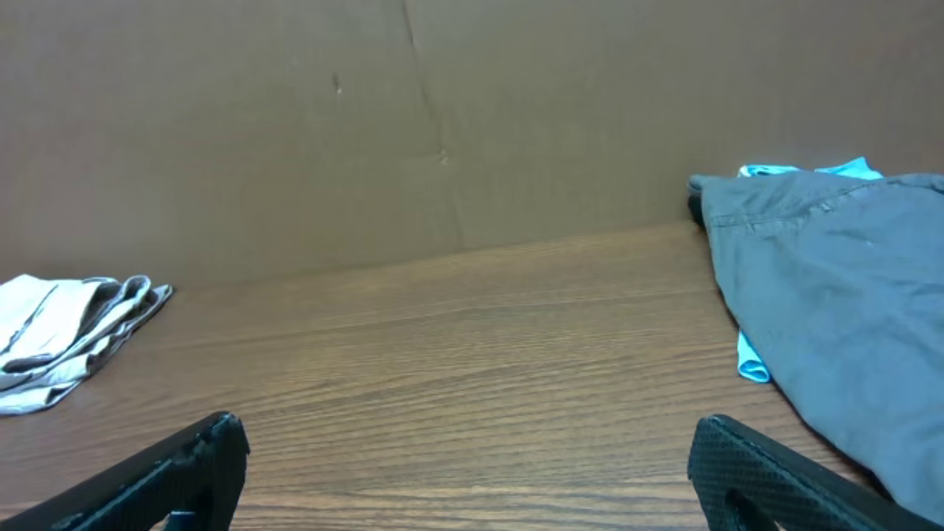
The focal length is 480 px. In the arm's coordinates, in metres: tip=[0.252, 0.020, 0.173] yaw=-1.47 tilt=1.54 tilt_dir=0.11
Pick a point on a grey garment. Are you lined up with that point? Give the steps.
Grey garment: at (828, 241)
Spot straight below the gripper: below the picture
Error right in the picture ≈ 0.279 m
Error up in the picture ≈ 0.299 m
Picture right, in the arm's axes = (cos(yaw), sin(yaw)) = (cos(-1.47), sin(-1.47)) = (0.101, -0.995)
Picture up, in the arm's axes = (-sin(yaw), cos(yaw)) = (0.995, 0.101)
Move = error right × picture right + error up × picture up = 0.279 × (0.101, -0.995) + 0.299 × (0.995, 0.101) = (0.326, -0.247) m
New position = tip + move = (0.252, 0.020) + (0.326, -0.247) = (0.578, -0.227) m
Distance to move = √(0.326² + (-0.247)²) = 0.409 m
Lined up (within 0.02 m)? 0.409 ≥ 0.02, so no
